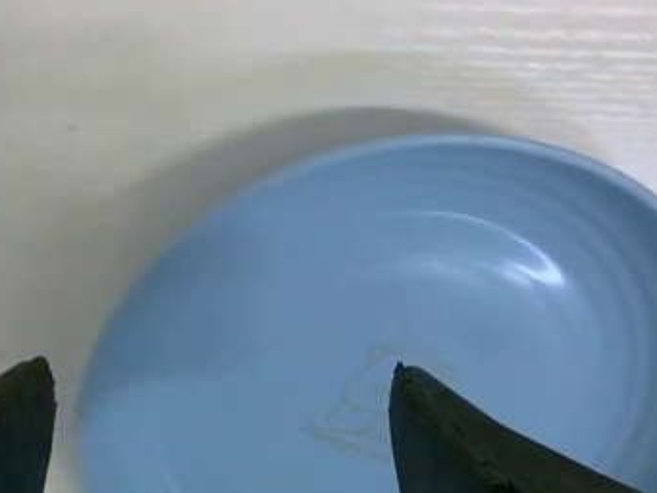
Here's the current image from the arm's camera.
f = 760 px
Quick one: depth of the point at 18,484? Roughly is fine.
around 12 centimeters
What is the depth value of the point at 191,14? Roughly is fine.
around 19 centimeters
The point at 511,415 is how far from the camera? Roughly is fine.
around 25 centimeters
